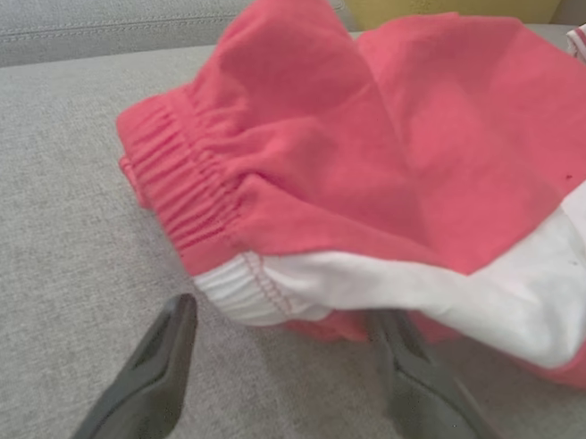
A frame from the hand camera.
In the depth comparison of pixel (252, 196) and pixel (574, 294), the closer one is pixel (252, 196).
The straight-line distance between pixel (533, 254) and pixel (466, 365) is 4 centimetres.
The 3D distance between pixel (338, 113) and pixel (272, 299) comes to 5 centimetres.
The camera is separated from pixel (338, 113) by 12 centimetres.
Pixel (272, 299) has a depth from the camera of 9 centimetres.
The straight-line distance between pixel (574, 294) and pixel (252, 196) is 10 centimetres.
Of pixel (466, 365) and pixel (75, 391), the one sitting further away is pixel (466, 365).
